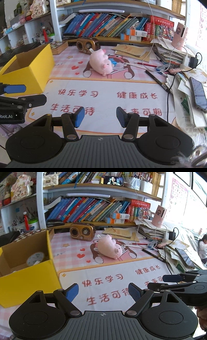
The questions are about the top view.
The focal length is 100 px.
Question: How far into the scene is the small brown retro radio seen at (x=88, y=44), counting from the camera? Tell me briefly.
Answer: Close to 0.466 m.

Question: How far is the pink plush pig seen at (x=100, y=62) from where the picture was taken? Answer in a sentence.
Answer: It's 0.345 m away.

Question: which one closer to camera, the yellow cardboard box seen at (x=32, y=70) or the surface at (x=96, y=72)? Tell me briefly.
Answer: The yellow cardboard box seen at (x=32, y=70), it seems.

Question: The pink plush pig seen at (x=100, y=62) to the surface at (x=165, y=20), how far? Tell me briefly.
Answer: approx 0.654 m

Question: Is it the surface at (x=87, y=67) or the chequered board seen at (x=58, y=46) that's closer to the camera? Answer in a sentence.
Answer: That would be the surface at (x=87, y=67).

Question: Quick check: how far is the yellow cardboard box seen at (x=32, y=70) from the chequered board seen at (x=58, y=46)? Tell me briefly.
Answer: About 0.372 m.

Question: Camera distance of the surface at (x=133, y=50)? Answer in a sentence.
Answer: The surface at (x=133, y=50) sits about 0.525 m away.

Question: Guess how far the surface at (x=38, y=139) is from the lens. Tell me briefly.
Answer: 0.046 m.

